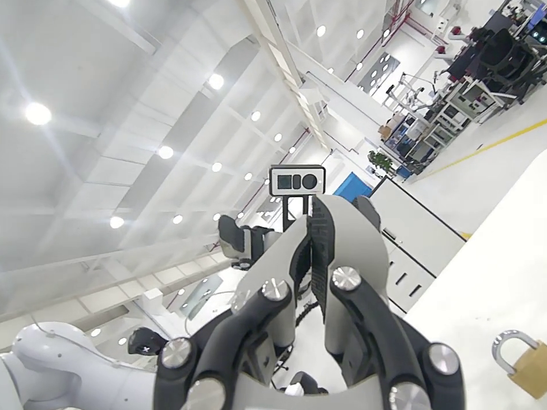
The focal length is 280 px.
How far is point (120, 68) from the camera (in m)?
2.593
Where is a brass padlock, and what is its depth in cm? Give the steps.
Location: (540, 365)
Endpoints: (511, 379), (540, 341)
Apparent span = sqrt((540 - 511)^2 + (379 - 341)^2) = 48 px
Real span: about 4.3 cm
Depth = focal length * real span / apparent span = 280 * 4.3 / 48 = 25.1 cm
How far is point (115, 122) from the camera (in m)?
2.927
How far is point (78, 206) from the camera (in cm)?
320.7
